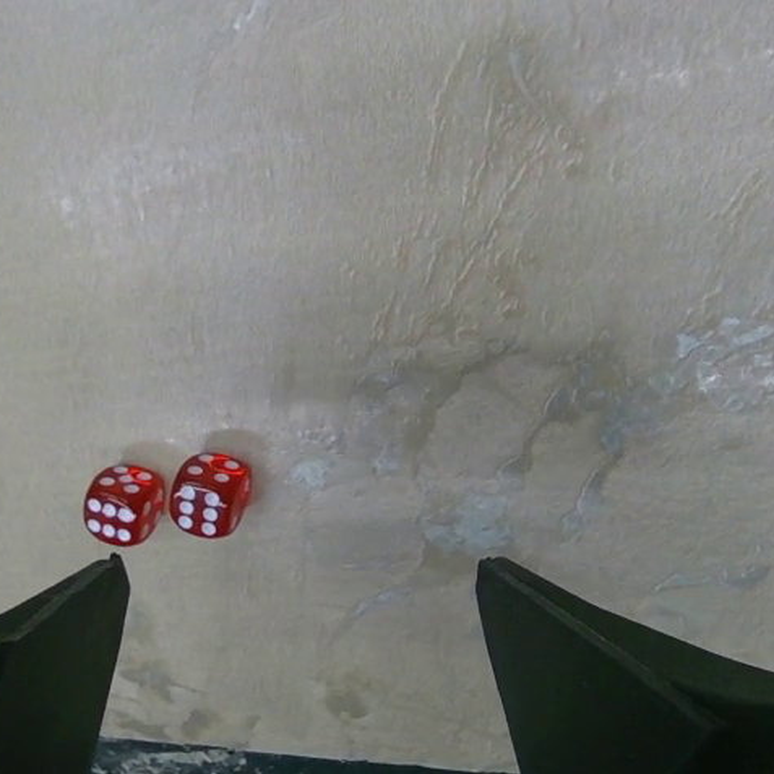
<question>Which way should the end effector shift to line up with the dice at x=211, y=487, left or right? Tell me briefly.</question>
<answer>Aligning the TCP with the dice at x=211, y=487 requires a shift to the left.</answer>
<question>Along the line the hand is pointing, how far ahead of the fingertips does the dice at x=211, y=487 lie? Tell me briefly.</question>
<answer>Looking down the gripper's axis, the fingertips are behind the dice at x=211, y=487 by 3.9 centimetres.</answer>
